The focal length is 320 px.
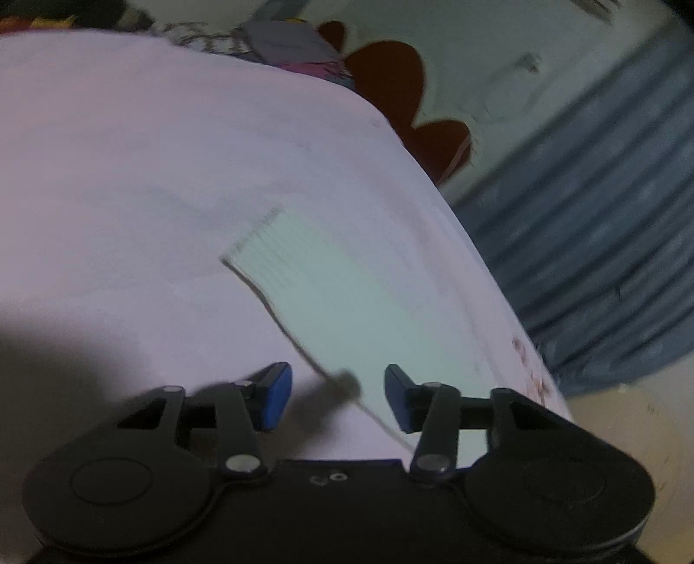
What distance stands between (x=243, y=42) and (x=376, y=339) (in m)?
1.539

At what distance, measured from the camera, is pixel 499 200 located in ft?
4.388

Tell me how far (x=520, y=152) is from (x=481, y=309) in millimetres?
1332

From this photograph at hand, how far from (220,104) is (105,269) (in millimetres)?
169

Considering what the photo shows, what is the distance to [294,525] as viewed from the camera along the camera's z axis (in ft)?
0.146

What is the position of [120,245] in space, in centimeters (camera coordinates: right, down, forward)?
(-9.5, -2.1, 11.4)

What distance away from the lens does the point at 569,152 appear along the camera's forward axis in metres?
1.080

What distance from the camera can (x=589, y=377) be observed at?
123.7cm

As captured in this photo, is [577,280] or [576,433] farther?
[577,280]

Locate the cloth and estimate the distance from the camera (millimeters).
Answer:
(330, 295), 188 millimeters

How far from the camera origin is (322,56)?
1195 millimetres

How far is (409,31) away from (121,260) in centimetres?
192.6

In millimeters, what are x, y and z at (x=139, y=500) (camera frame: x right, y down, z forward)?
(-38, 39, 43)

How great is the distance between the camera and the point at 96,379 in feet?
0.282

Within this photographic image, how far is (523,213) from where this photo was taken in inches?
50.72

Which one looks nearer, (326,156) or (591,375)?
(326,156)

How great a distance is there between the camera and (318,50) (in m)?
1.194

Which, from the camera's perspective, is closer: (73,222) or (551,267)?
(73,222)
